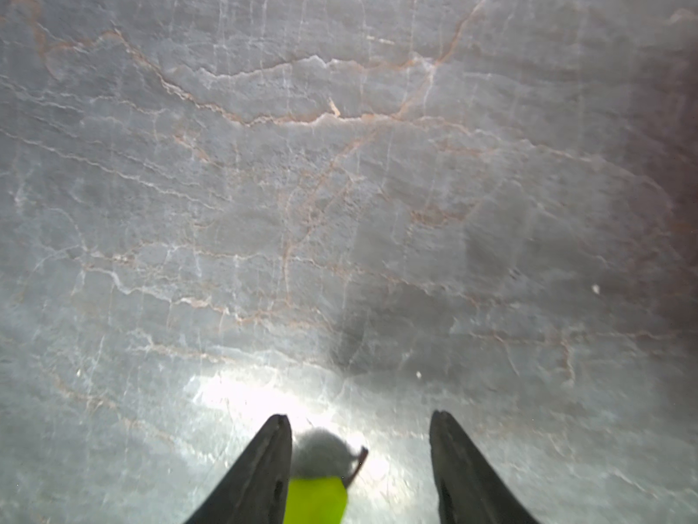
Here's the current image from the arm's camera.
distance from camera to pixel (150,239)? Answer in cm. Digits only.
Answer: 13.2
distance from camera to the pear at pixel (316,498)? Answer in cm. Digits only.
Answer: 12.0
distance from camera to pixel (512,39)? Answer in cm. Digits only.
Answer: 11.0
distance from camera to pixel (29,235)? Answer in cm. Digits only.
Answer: 14.0
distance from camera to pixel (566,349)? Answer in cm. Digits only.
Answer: 11.2
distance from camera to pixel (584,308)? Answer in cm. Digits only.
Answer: 11.0
